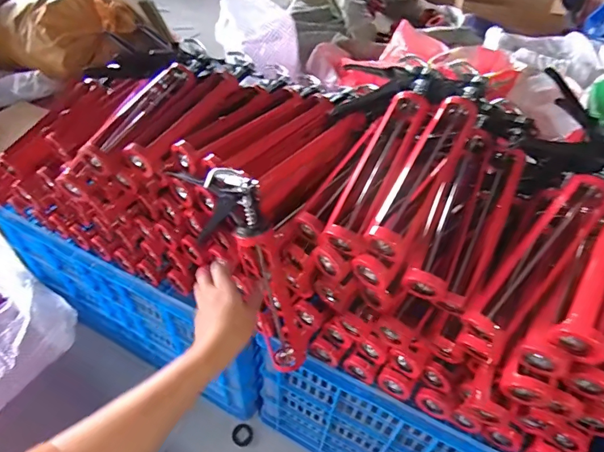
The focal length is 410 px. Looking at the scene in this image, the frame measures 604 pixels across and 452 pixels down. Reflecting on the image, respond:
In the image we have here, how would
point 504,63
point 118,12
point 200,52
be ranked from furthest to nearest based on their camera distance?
point 118,12, point 504,63, point 200,52

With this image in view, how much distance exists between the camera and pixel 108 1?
1589 millimetres

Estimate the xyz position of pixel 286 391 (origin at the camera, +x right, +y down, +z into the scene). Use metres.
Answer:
(-0.030, 0.327, 0.814)

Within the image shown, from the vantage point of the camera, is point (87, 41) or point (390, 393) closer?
point (390, 393)

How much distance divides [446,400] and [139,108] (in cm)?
67.8

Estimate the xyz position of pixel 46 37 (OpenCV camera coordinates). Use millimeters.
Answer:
(-1003, -739, 1618)

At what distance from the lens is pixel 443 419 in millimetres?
621

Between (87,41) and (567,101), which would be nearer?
(567,101)

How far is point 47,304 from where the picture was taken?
0.970m

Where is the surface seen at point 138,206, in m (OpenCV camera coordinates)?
(-0.282, -0.033, 0.713)

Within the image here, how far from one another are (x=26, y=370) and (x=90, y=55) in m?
1.294

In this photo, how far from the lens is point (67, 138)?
2.408 feet

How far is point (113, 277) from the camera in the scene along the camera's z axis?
76.1cm

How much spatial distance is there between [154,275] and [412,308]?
0.466m

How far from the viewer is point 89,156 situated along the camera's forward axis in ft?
2.040

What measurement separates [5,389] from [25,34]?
1379 mm

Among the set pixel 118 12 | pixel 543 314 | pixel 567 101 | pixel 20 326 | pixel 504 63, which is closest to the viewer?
pixel 543 314

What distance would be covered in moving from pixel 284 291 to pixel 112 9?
1526 mm

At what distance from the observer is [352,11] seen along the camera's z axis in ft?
3.875

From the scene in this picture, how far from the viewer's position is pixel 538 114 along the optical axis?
37.68 inches

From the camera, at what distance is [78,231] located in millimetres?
795

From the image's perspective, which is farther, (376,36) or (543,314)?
(376,36)

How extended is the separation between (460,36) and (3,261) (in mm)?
1454
